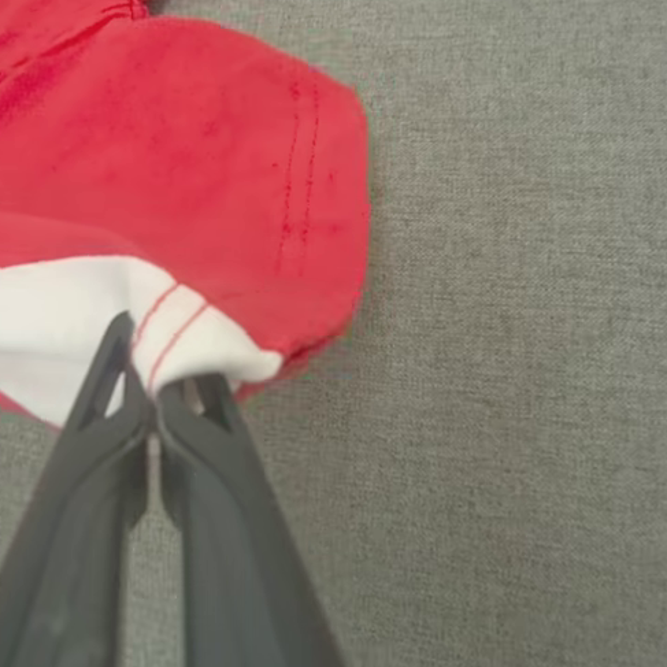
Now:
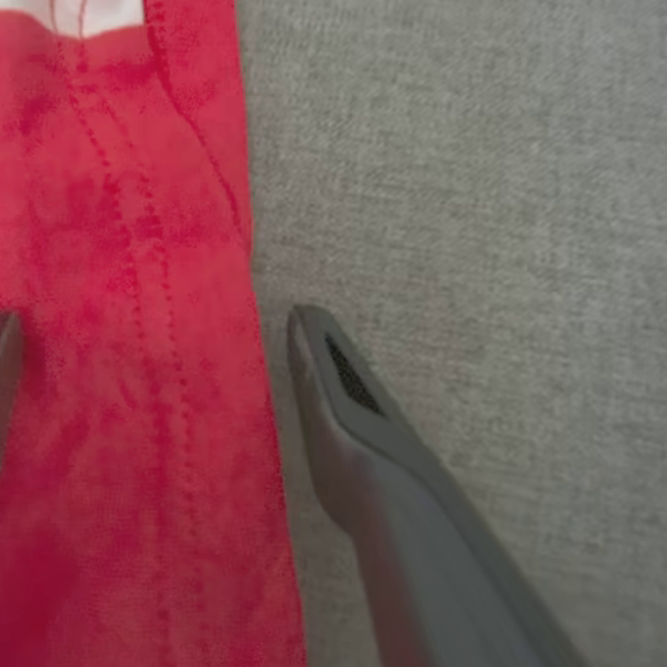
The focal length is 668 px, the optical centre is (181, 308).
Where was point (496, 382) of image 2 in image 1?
out of view
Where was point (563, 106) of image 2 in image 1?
out of view
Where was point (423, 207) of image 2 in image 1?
out of view
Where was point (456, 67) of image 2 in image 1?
out of view
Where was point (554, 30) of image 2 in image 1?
out of view
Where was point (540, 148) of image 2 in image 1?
out of view
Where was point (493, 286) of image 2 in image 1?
out of view
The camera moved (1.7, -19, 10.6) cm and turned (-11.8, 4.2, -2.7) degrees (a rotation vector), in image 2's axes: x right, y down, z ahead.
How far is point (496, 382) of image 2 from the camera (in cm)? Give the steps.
Same point in image 1: out of view, so can't triangulate
Depth ~ 10.3 cm
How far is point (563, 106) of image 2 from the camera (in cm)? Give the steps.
Same point in image 1: out of view, so can't triangulate
Depth ~ 11.1 cm
